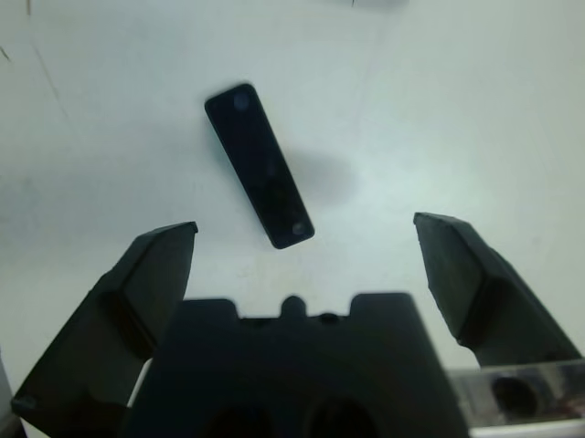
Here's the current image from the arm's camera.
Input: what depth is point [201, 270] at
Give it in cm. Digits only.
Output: 18.2
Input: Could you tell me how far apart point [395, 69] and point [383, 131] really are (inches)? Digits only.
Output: 1.3
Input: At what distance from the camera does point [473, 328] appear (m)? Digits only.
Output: 0.081
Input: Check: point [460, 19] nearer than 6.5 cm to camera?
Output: Nope
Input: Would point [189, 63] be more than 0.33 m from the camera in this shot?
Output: Nope
